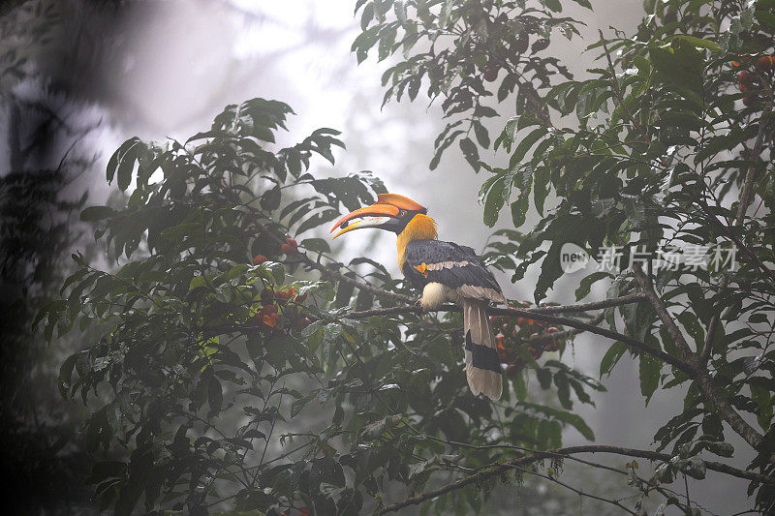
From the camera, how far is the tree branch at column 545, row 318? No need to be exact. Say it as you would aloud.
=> eleven feet
